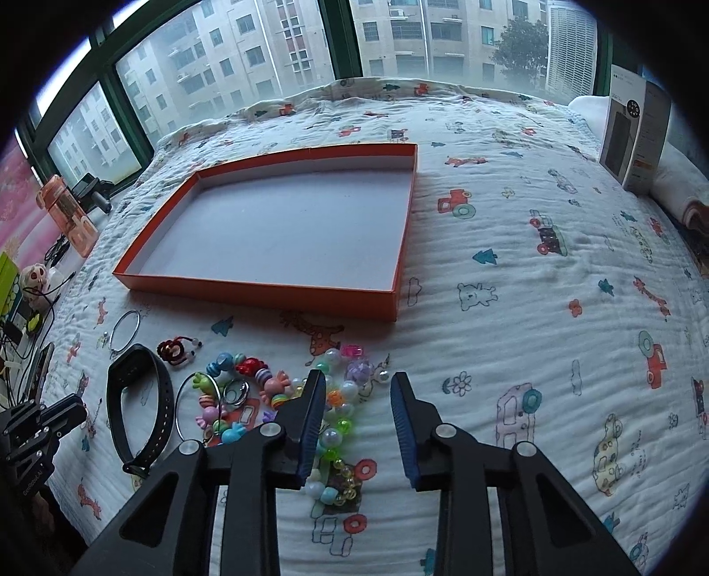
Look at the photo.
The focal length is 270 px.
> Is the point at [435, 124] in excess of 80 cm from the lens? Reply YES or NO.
NO
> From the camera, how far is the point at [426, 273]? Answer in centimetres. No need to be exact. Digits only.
18
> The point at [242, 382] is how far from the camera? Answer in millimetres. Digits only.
153
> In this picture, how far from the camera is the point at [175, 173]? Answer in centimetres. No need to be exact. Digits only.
40
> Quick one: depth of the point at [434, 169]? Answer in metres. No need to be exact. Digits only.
0.26
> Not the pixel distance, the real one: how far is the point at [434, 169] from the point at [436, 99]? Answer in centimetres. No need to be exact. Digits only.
30
